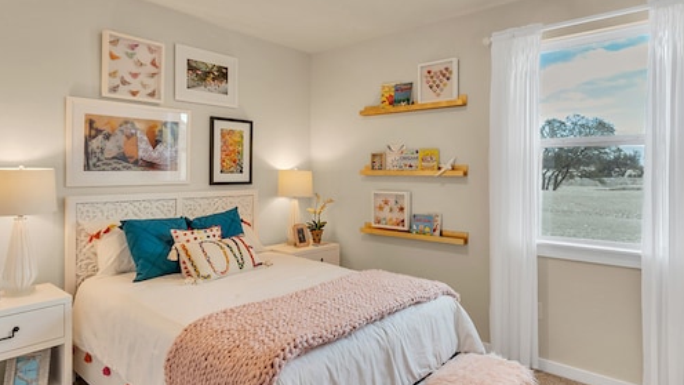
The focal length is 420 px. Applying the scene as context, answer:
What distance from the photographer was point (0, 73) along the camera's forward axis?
245cm

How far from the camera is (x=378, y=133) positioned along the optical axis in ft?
12.6

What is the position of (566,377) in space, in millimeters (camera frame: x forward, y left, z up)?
(2880, -1505, -1245)

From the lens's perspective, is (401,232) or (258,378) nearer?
(258,378)

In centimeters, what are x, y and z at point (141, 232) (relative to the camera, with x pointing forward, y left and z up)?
(273, 132, -26)

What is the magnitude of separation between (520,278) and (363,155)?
1.72m

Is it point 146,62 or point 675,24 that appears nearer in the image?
point 675,24

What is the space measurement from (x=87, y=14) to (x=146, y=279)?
182 cm

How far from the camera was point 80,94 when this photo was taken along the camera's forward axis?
9.15ft

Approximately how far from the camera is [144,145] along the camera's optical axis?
3.09 metres

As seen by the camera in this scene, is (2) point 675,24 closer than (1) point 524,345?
Yes

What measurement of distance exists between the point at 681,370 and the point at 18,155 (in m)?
4.06

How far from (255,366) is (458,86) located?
103 inches

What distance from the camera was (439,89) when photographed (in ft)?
11.3

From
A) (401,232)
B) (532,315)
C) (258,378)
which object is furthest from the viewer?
(401,232)

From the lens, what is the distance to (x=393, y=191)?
375 cm

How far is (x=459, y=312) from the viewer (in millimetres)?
2505

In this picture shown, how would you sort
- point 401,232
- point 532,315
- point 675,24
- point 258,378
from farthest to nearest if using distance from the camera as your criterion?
point 401,232
point 532,315
point 675,24
point 258,378

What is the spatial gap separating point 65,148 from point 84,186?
277 mm

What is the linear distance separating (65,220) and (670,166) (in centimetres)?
368

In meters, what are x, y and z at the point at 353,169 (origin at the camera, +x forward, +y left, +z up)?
(4.04, -0.11, 0.22)

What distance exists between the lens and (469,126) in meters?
3.30

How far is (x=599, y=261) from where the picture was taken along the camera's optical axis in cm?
277
